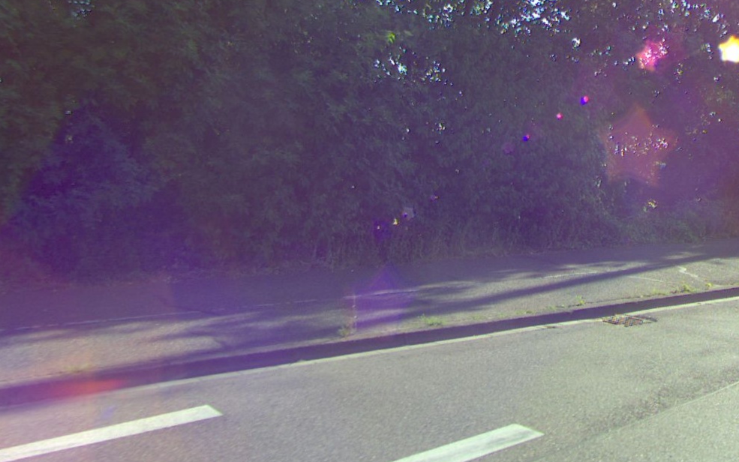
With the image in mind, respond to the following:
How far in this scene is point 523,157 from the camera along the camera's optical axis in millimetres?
12014

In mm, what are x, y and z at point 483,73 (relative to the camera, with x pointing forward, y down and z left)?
(11617, -2421, -1819)

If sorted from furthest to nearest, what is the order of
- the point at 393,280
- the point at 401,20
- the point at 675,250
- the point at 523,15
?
the point at 523,15, the point at 675,250, the point at 401,20, the point at 393,280

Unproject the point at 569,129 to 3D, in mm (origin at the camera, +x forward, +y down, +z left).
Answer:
(12546, -1691, -3454)

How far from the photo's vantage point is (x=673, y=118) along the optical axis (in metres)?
18.8

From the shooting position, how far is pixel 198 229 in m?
9.86

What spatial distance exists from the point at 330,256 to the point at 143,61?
3448 mm

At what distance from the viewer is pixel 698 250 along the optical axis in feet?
38.9

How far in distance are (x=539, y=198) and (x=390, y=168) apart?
121 inches

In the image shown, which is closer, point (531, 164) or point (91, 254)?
point (91, 254)

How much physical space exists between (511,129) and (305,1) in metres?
3.89

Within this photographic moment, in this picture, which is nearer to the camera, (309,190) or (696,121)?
(309,190)

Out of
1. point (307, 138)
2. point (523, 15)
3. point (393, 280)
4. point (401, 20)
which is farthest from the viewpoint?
point (523, 15)

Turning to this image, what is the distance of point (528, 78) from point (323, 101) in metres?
4.04

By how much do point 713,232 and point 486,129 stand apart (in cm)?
614

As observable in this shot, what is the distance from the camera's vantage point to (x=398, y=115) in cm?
1025

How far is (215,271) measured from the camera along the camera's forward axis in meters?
9.69

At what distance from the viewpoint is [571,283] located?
29.1 ft

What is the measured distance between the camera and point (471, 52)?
1145 centimetres

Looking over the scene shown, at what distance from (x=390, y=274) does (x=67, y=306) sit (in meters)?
3.71

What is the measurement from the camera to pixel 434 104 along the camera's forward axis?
11.2m

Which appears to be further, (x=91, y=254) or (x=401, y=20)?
(x=401, y=20)

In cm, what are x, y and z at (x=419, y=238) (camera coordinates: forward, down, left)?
(1142, 10, -78)
